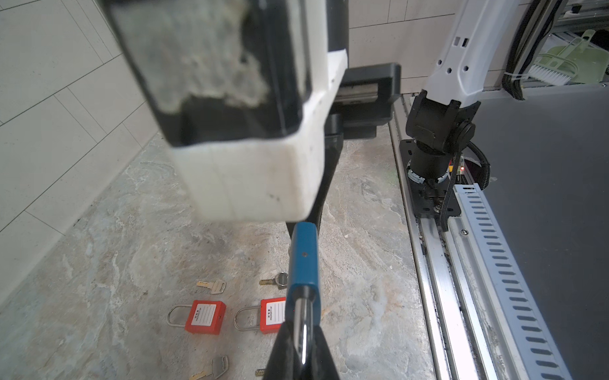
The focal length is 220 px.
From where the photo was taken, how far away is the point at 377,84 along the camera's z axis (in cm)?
11.0

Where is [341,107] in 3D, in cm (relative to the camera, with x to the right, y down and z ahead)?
(1.9, -4.0, 12.1)

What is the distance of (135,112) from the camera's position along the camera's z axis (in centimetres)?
68.3

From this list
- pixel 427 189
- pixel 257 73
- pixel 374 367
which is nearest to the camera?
pixel 257 73

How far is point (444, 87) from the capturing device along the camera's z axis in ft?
1.047

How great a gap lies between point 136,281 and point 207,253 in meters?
0.129

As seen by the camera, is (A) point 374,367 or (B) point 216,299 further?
(B) point 216,299

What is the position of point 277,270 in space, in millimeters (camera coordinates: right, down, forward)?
(-45, 126, 359)

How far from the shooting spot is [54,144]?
0.487 metres

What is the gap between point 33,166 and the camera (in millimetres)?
450

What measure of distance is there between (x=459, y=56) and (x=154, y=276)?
0.553 meters

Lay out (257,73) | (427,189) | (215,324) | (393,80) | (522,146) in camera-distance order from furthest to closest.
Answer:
(522,146), (427,189), (215,324), (393,80), (257,73)

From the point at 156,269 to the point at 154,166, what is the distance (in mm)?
323

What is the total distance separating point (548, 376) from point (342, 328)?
220mm

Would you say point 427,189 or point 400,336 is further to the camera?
point 427,189

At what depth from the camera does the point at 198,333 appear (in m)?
0.303

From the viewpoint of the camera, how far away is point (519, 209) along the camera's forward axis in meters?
0.381

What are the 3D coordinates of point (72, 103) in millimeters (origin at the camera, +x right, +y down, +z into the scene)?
(-558, -196, 525)

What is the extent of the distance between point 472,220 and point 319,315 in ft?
1.281

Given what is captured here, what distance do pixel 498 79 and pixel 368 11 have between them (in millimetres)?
381

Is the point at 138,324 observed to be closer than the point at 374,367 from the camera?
No

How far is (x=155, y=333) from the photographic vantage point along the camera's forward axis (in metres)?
0.313

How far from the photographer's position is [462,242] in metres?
0.352
